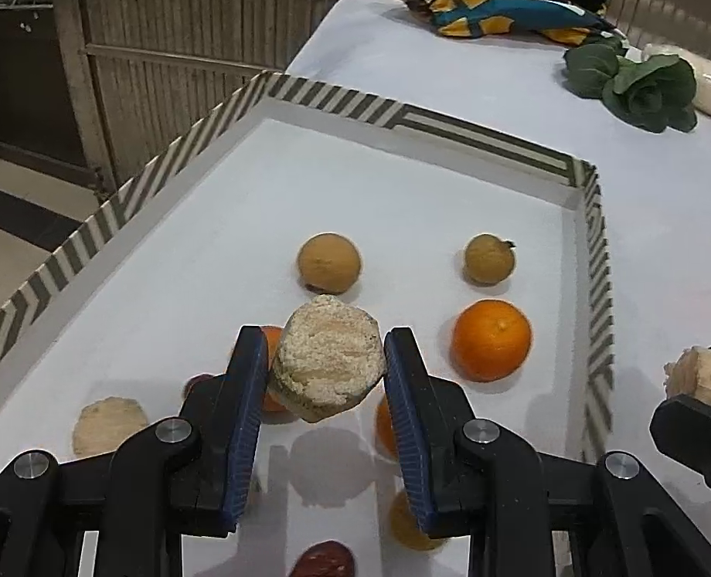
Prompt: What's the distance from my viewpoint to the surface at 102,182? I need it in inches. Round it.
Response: 46 in

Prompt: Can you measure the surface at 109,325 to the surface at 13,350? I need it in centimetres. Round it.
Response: 5 cm

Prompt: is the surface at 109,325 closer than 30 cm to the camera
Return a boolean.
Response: true

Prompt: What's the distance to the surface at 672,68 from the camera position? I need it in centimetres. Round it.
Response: 36 cm

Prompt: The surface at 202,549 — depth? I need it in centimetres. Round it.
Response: 14 cm

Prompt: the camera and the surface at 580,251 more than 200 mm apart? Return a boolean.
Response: true

